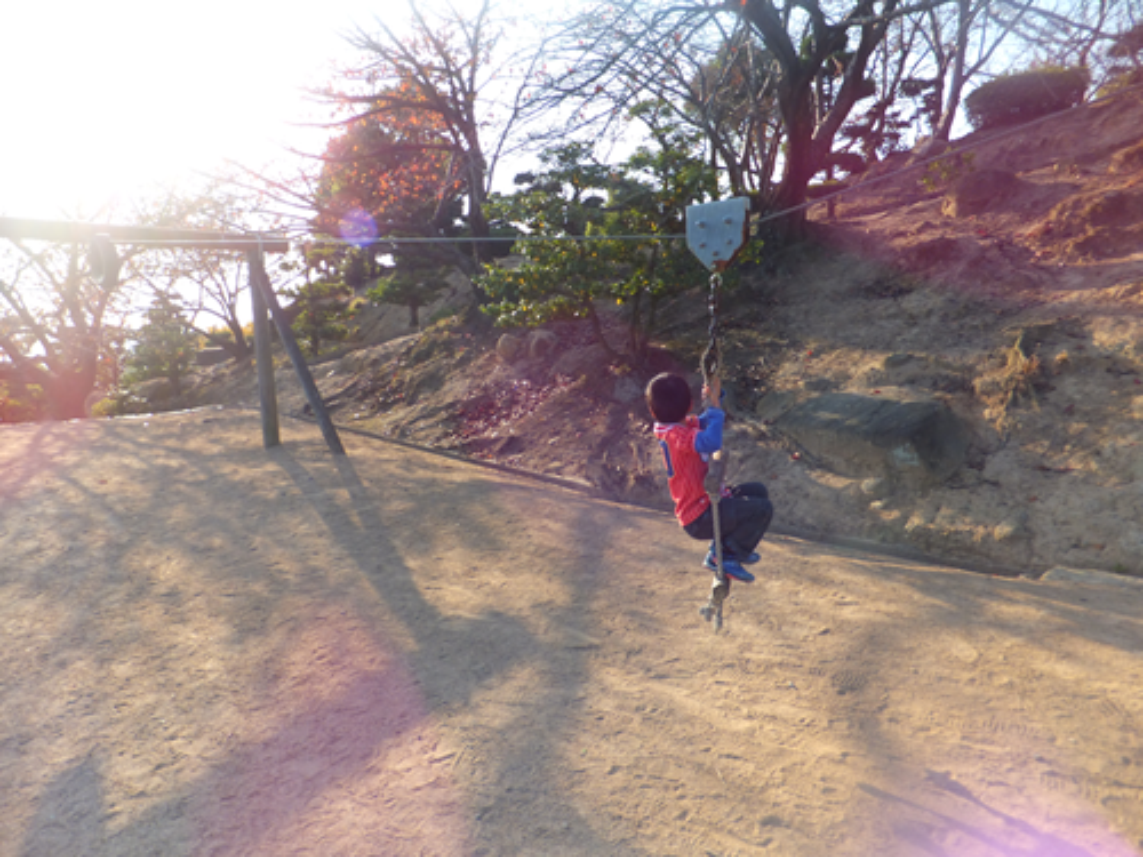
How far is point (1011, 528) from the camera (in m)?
6.805
